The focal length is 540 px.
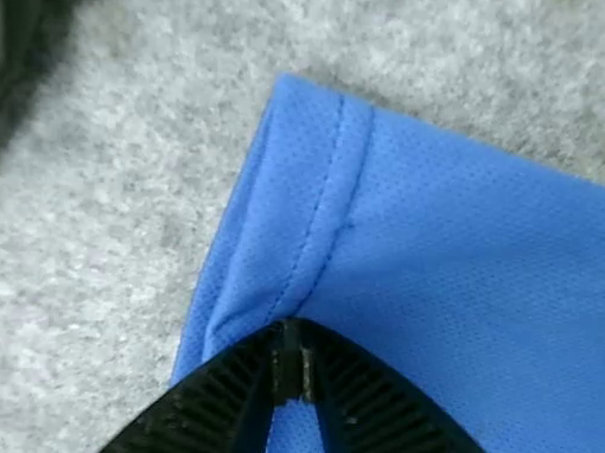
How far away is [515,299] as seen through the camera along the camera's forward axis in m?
0.116

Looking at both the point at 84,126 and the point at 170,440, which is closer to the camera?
the point at 170,440

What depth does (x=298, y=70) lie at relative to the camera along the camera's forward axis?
10.4 cm

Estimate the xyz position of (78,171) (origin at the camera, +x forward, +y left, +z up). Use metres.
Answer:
(0.110, 0.045, 0.011)

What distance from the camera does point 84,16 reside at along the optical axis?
10.2 centimetres

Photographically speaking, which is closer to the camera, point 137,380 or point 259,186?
point 259,186

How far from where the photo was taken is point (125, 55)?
104mm

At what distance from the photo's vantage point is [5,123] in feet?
0.353

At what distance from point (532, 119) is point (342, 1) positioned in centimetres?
4.3

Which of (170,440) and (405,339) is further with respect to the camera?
(405,339)

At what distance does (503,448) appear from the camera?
0.410ft

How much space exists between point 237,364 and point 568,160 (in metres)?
0.078

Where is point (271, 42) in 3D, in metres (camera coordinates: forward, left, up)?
(0.103, 0.006, 0.035)

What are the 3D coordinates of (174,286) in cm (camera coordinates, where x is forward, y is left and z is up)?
(11.8, 2.8, -1.3)

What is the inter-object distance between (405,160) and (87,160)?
6.3cm

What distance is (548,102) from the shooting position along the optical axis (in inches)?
4.16

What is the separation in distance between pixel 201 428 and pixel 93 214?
0.051 meters

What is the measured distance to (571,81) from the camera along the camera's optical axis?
0.104m

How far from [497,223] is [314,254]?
0.123 feet

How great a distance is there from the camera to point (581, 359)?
4.69 inches
